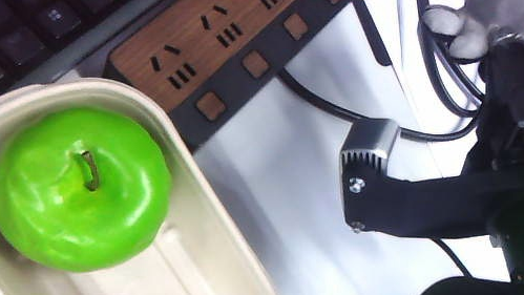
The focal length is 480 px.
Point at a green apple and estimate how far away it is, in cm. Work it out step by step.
Pixel: (81, 181)
Opposite edges: (39, 121), (121, 260)
Size in the image = sqrt((121 - 39)**2 + (260 - 121)**2) = 161 px
Physical size ~ 7.2 cm
Depth = focal length * physical size / size in the image = 480 * 7.2 / 161 = 21.5 cm
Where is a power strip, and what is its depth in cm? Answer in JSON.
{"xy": [223, 39], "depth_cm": 29.2}
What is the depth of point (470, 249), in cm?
42.9
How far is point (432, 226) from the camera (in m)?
0.23
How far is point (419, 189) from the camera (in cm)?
21.4
